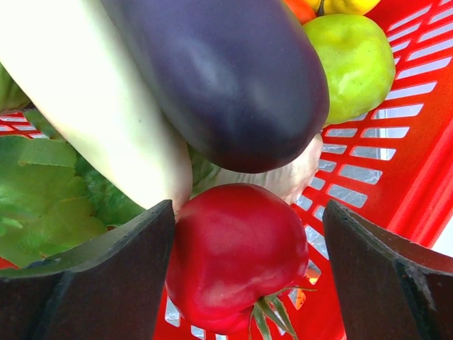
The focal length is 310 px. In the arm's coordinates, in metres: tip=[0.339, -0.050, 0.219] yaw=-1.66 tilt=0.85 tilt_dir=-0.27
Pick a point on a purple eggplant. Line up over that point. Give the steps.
Purple eggplant: pixel (225, 56)
Going straight down, the gripper lands at: (248, 205)
Gap right in the image ~ -0.014 m
Gap up in the image ~ 0.062 m
Image right, in the arm's axes = (cos(yaw), sin(yaw)) = (cos(-1.66), sin(-1.66)) = (-0.089, -0.996)
Image up, in the arm's axes = (-sin(yaw), cos(yaw)) = (0.996, -0.089)
Move = gap right * image right + gap up * image up = -0.014 * (-0.089, -0.996) + 0.062 * (0.996, -0.089) = (0.063, 0.008) m
Goal = tip + move = (0.339, -0.050) + (0.063, 0.008) = (0.402, -0.042) m
Length of the move = sqrt(0.063**2 + 0.008**2) = 0.064 m
Already lined up (within 0.02 m)? 0.064 >= 0.02, so no
